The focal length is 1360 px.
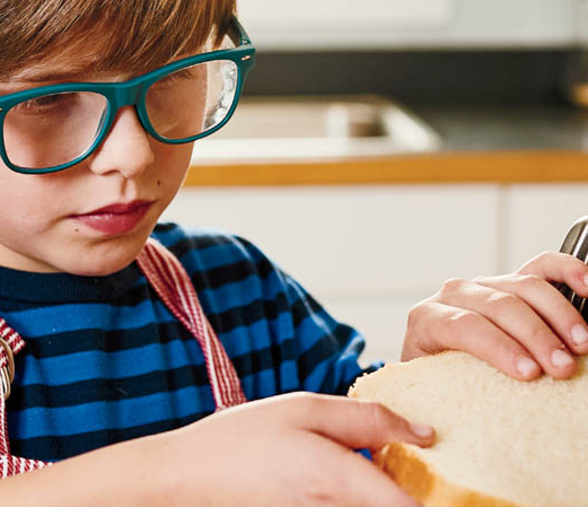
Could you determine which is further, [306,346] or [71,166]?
[306,346]

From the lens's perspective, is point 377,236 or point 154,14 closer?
point 154,14

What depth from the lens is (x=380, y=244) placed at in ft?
6.77

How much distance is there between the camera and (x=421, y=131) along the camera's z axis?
7.38 ft

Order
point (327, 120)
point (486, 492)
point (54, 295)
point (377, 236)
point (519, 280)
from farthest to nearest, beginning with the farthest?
1. point (327, 120)
2. point (377, 236)
3. point (54, 295)
4. point (519, 280)
5. point (486, 492)

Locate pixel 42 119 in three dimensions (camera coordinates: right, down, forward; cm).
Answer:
(-16, -8, 85)

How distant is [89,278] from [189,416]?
0.43ft

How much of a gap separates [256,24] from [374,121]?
30cm

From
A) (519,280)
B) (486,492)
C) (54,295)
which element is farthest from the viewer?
(54,295)

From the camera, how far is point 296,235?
2.04 metres

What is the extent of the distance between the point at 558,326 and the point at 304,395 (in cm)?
19

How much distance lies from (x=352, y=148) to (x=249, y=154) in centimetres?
17

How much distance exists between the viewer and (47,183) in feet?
2.87

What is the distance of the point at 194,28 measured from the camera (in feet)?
2.95

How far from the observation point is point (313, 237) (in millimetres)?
2047

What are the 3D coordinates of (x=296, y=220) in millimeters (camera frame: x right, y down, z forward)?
(3, -49, 2037)

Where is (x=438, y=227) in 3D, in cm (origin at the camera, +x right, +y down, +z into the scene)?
(22, -4, 206)

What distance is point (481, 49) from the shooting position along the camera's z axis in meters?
2.69

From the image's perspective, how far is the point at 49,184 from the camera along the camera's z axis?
0.87 meters

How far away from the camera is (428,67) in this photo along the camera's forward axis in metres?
2.68

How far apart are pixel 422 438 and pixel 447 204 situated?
1419mm

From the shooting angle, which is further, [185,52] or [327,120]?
[327,120]

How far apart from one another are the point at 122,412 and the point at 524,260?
3.76 feet
